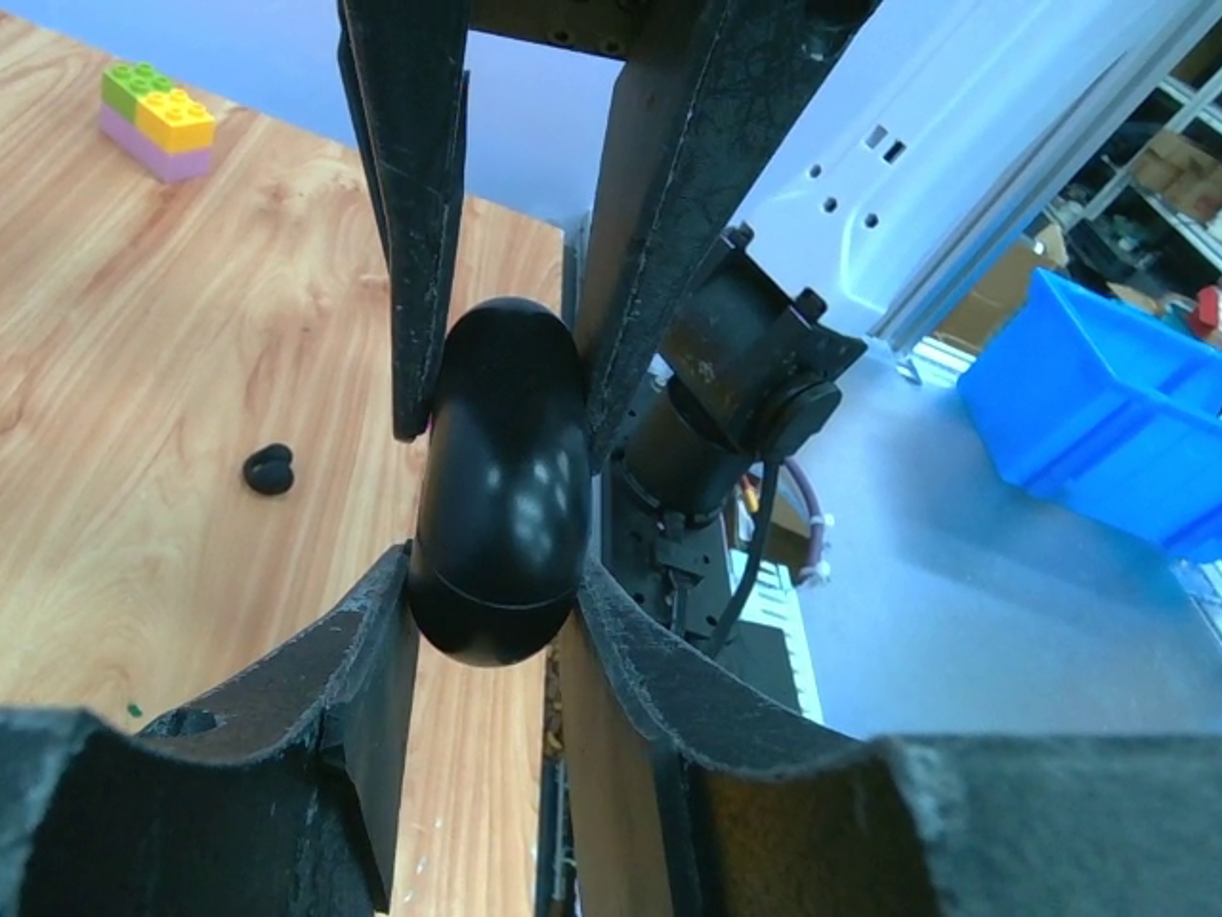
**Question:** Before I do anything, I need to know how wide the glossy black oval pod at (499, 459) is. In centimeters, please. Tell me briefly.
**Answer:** To grasp the glossy black oval pod at (499, 459), the gripper must open about 2.4 cm.

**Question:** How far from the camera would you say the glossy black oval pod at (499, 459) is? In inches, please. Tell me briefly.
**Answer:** The glossy black oval pod at (499, 459) sits 4.5 in from the camera.

